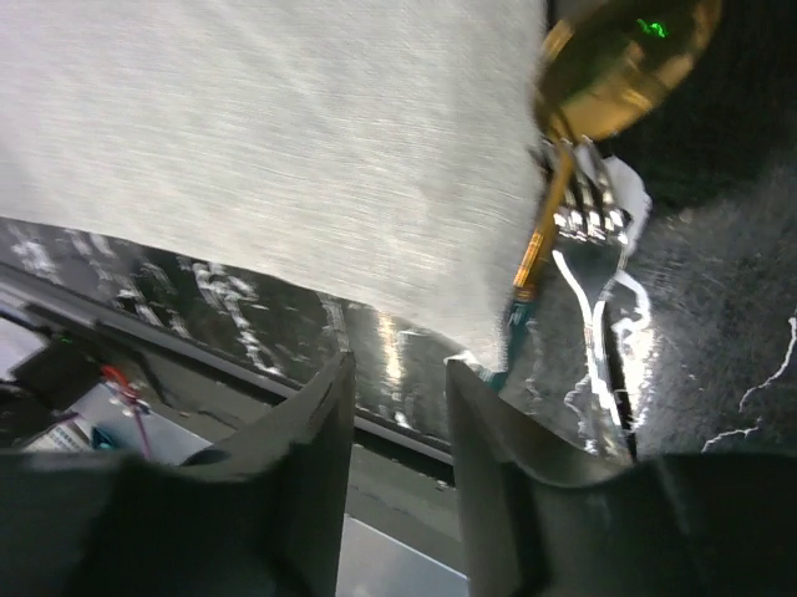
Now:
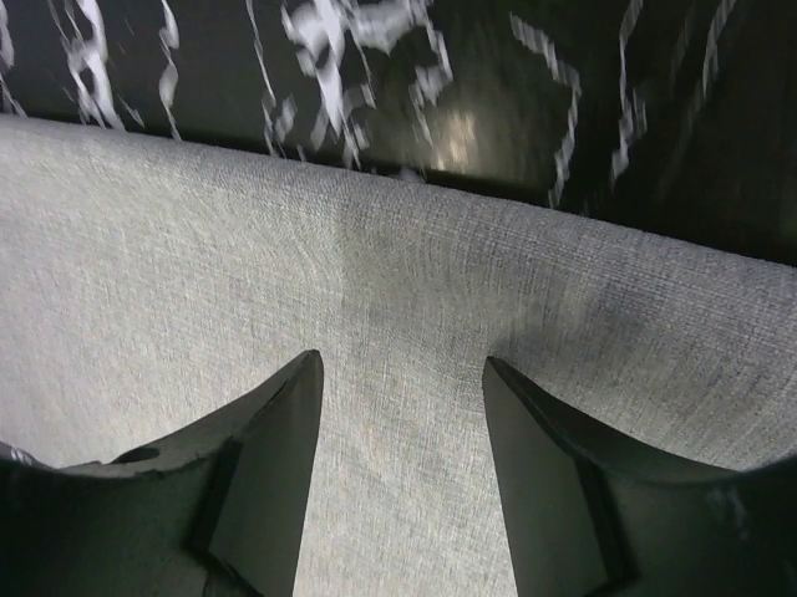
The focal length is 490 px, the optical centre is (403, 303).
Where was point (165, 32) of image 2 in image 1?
out of view
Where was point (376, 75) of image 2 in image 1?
out of view
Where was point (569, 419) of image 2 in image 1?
on the gripper
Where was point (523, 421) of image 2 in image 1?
on the gripper
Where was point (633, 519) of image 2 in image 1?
on the gripper
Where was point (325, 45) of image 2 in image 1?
out of view
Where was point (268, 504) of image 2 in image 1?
on the gripper
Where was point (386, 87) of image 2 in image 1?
out of view
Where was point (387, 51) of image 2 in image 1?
out of view
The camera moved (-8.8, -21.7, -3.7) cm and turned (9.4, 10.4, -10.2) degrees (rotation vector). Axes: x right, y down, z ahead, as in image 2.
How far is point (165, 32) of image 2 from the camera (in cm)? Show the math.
Same point in image 1: out of view, so can't triangulate
Depth by eye ≈ 15.7 cm
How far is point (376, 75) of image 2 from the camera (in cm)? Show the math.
Same point in image 1: out of view, so can't triangulate
Depth by eye ≈ 13.1 cm
